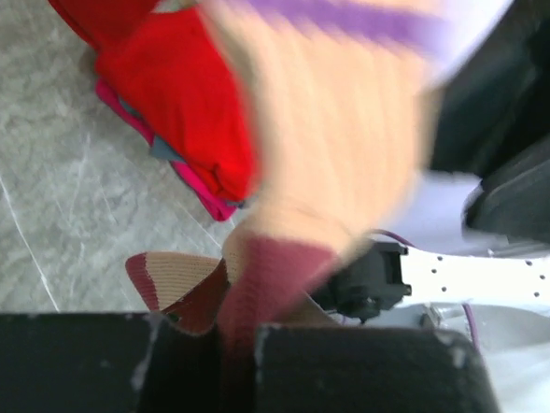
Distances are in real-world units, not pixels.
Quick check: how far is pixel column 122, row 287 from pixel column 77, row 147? 13.4 cm
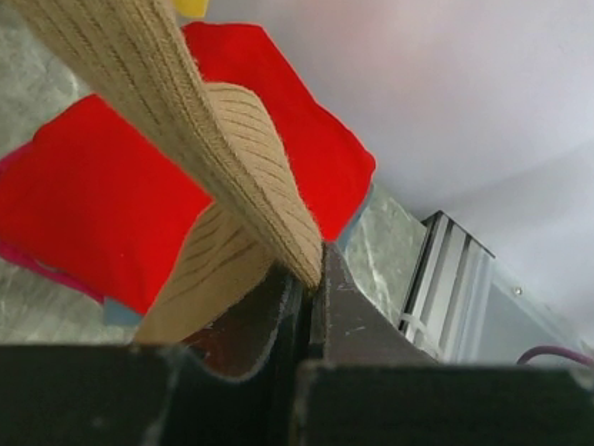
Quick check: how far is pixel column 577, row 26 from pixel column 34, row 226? 44.8 cm
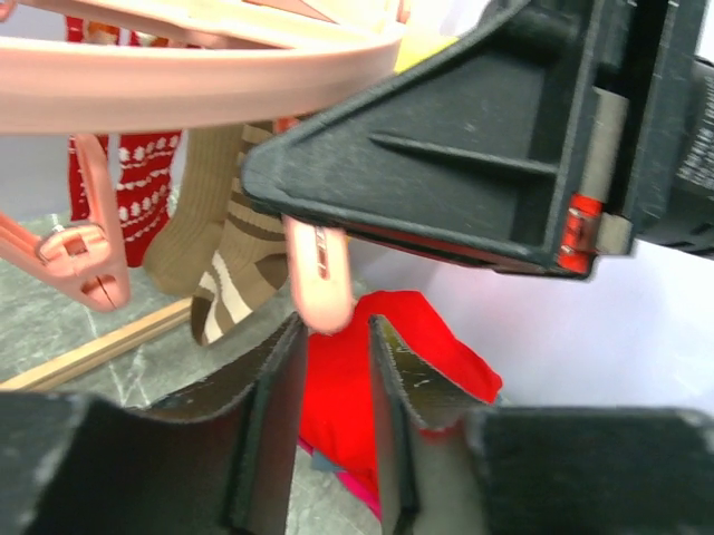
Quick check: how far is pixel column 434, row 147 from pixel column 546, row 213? 3.3 cm
